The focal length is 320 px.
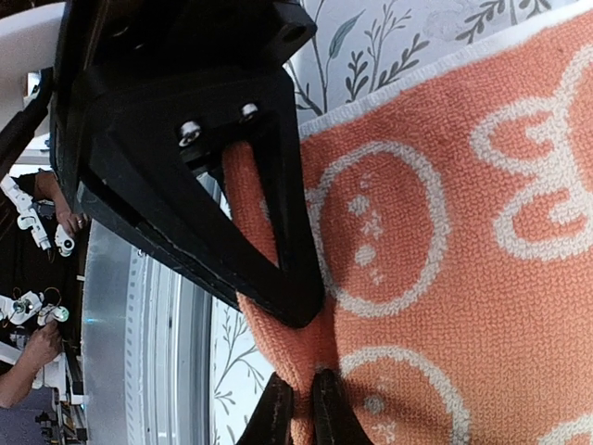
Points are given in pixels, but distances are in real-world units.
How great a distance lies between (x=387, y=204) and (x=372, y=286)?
0.023 m

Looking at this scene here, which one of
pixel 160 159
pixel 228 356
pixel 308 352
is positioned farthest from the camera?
pixel 228 356

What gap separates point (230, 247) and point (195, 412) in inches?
6.66

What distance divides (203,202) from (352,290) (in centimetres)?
4.8

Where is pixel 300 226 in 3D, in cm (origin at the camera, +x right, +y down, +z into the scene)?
(0.1, 0.2, 9.4)

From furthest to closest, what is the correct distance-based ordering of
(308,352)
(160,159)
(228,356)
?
(228,356), (308,352), (160,159)

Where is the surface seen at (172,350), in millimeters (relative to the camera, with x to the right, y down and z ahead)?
(-84, 87, 188)

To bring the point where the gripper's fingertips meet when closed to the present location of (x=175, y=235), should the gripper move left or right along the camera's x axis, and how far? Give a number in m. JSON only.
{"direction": "left", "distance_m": 0.031}

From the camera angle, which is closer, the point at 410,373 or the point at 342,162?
the point at 410,373

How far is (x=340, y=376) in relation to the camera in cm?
8.4

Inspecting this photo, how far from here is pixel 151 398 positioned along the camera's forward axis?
203mm

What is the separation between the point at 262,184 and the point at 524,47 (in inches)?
3.48

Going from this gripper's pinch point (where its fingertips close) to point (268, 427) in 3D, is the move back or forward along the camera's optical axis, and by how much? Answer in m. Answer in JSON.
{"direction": "back", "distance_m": 0.031}

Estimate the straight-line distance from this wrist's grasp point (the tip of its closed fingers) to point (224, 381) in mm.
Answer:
66

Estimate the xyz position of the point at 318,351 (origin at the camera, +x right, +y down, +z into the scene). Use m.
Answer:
(0.006, 0.039, 0.089)

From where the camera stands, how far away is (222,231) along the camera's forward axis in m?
0.074

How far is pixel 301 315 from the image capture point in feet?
0.287

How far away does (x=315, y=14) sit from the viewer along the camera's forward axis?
0.486 feet

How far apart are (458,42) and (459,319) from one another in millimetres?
88

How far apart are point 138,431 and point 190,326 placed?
0.465 feet

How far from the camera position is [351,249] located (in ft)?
0.300

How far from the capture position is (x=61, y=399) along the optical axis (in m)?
0.611

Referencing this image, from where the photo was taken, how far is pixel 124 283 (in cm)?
28.9

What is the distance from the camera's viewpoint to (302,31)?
0.265 feet

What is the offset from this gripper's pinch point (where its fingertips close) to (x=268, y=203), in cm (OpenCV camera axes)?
(-1.0, -5.7, 0.2)

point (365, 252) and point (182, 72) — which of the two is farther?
point (365, 252)

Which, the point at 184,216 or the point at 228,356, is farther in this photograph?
the point at 228,356
